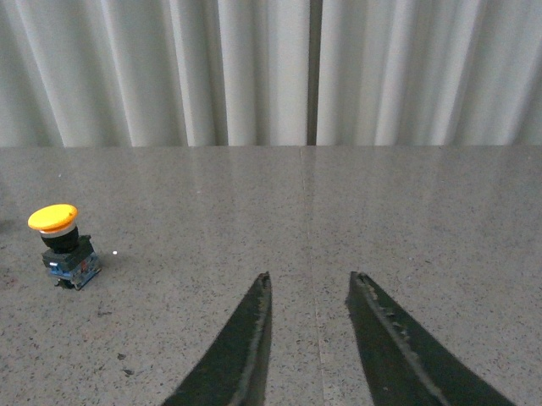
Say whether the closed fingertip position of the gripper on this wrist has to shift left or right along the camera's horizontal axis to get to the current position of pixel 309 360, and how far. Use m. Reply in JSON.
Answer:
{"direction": "right", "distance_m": 0.021}

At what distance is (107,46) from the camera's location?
1.987ft

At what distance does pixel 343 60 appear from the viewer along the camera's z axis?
60.0 cm

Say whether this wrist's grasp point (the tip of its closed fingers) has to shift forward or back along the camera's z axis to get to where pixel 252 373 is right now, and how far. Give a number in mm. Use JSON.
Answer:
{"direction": "back", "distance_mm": 34}

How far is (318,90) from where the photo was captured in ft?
2.111

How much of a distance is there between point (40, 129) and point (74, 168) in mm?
225

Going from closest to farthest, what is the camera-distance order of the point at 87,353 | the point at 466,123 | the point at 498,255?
the point at 87,353
the point at 498,255
the point at 466,123

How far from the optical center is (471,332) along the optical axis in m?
0.277

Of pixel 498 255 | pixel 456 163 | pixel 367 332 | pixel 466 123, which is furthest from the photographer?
pixel 466 123

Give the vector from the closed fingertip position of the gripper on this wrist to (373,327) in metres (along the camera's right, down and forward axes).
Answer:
(0.016, 0.006, -0.022)

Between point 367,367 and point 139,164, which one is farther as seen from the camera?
point 139,164

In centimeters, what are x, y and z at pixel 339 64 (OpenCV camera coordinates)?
(12.1, -25.4, 59.7)

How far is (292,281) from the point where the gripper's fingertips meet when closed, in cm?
23.7

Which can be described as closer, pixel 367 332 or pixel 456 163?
pixel 367 332

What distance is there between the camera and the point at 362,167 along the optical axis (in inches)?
22.38

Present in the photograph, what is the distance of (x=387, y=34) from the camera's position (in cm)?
58.6

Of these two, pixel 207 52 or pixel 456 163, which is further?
pixel 207 52

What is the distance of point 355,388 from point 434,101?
1.960 feet

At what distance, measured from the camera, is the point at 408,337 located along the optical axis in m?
0.070

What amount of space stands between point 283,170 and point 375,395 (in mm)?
492

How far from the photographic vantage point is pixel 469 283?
327 mm

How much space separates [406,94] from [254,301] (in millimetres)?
668

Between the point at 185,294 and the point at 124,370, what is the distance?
8.3 centimetres

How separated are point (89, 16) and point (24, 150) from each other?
287 millimetres

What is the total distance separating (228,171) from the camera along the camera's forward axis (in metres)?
0.562

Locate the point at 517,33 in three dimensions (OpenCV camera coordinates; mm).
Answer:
(431, -305, 586)

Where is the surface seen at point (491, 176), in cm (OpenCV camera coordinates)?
(35.3, -4.9, 53.5)
